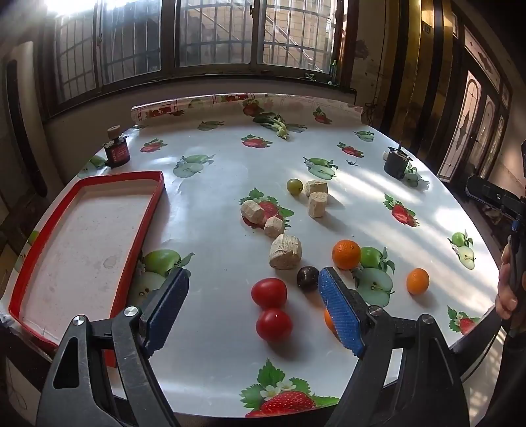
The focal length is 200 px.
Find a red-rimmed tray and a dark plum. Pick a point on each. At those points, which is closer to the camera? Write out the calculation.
Red-rimmed tray: pixel (89, 243), depth ≈ 22.4 cm
Dark plum: pixel (307, 278), depth ≈ 19.3 cm
Depths: 19.3 < 22.4
Closer: dark plum
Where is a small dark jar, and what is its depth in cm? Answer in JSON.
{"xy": [117, 151], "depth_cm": 37.1}
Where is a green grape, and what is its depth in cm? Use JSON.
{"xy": [294, 186], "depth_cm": 31.7}
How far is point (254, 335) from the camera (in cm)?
16.7
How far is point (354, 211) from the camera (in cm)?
30.7
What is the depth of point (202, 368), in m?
0.14
